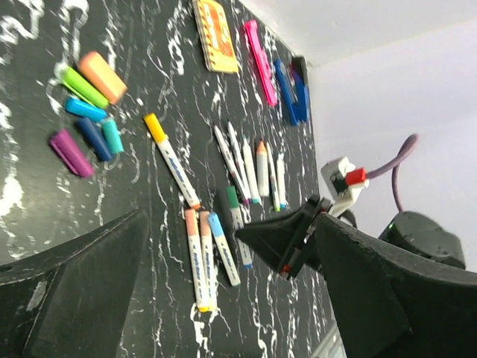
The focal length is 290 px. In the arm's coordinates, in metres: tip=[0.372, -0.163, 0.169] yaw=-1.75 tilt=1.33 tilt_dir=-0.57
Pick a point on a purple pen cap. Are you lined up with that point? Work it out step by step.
Purple pen cap: at (62, 142)
Spot straight below the gripper: (64, 228)
Error right in the image ≈ -0.017 m
Error up in the image ≈ 0.066 m
Image right, in the arm's axes = (cos(yaw), sin(yaw)) = (cos(-1.75), sin(-1.75)) = (-0.178, -0.984)
Image up, in the arm's axes = (-sin(yaw), cos(yaw)) = (0.984, -0.178)
Move = error right * image right + error up * image up = -0.017 * (-0.178, -0.984) + 0.066 * (0.984, -0.178) = (0.068, 0.005) m
Target = tip + move = (0.372, -0.163) + (0.068, 0.005) = (0.440, -0.158) m
Length of the move = sqrt(0.068^2 + 0.005^2) = 0.068 m
Lined up (within 0.02 m)? 0.068 >= 0.02, so no
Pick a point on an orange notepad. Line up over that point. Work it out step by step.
Orange notepad: at (220, 60)
Spot straight below the gripper: (64, 228)
Error right in the image ≈ 0.184 m
Error up in the image ≈ 0.263 m
Image right, in the arm's axes = (cos(yaw), sin(yaw)) = (cos(-1.75), sin(-1.75)) = (-0.178, -0.984)
Image up, in the arm's axes = (-sin(yaw), cos(yaw)) = (0.984, -0.178)
Move = error right * image right + error up * image up = 0.184 * (-0.178, -0.984) + 0.263 * (0.984, -0.178) = (0.226, -0.228) m
Target = tip + move = (0.372, -0.163) + (0.226, -0.228) = (0.598, -0.391) m
Length of the move = sqrt(0.226^2 + (-0.228)^2) = 0.321 m
Lined up before moving (within 0.02 m)? 0.321 >= 0.02, so no
